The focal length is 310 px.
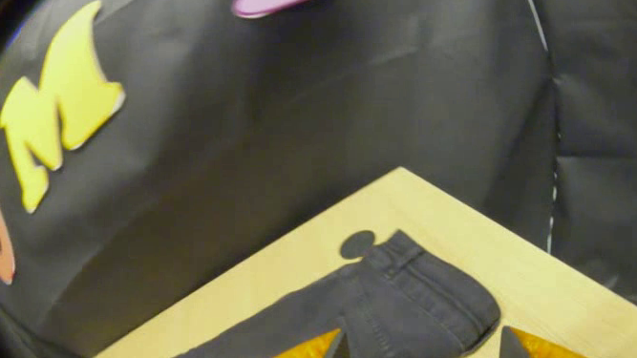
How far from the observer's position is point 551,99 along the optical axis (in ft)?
1.63

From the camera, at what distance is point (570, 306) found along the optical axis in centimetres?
14.4

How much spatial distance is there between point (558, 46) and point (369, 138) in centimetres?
46.5

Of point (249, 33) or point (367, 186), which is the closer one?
point (249, 33)

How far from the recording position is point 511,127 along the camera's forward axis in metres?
0.51

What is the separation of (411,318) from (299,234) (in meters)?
0.30

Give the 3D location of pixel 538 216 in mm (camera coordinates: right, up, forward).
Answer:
(550, -100, 616)

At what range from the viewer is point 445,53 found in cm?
48.0

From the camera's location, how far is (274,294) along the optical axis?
37.3 cm

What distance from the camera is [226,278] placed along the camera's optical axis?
0.48 metres

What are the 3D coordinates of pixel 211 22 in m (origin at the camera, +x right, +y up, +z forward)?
(-0.192, 0.273, 0.398)

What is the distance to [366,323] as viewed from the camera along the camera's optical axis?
0.747 ft

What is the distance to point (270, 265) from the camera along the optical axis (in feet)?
1.46

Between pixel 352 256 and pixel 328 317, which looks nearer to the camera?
pixel 328 317

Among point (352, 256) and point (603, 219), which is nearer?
point (352, 256)

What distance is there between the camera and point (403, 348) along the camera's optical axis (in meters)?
0.18

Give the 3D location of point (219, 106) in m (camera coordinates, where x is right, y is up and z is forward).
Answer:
(-0.162, 0.127, 0.449)

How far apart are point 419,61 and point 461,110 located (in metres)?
0.13

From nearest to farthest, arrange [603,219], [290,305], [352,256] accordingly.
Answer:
[290,305] < [352,256] < [603,219]

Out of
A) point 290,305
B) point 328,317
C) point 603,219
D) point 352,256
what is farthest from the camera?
point 603,219

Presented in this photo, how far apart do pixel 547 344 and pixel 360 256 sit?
27.7 centimetres

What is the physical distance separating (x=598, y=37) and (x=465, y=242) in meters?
0.55

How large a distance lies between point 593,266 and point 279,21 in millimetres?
1021
